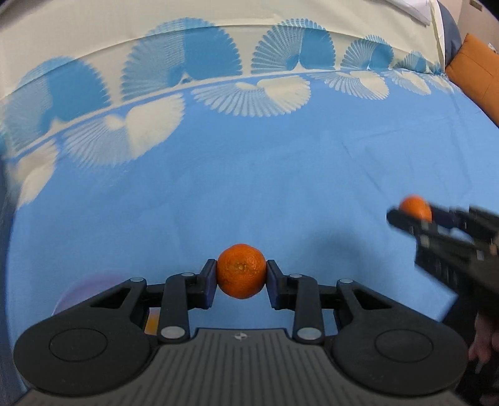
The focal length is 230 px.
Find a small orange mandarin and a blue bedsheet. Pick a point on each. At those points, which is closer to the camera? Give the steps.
Small orange mandarin: pixel (242, 271), depth ≈ 13.1 cm
Blue bedsheet: pixel (281, 175), depth ≈ 33.9 cm
Compare the depths: 13.1 < 33.9
Closer to the camera: small orange mandarin
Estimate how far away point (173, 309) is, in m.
0.073
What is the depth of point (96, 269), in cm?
25.9
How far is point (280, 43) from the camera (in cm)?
45.6
